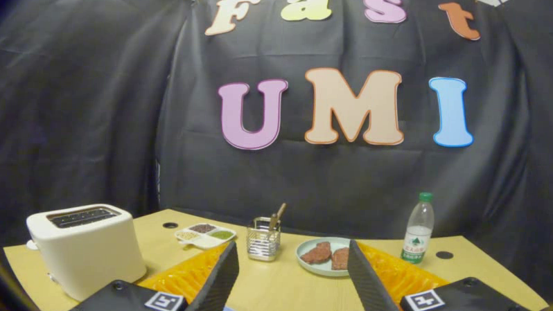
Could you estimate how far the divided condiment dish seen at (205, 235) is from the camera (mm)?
649mm
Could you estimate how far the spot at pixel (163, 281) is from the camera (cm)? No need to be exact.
9cm
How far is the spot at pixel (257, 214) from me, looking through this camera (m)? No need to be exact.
0.90m
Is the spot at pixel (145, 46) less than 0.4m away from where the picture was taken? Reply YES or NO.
NO
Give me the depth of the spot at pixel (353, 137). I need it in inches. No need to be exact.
31in
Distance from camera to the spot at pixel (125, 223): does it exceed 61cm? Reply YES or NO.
NO
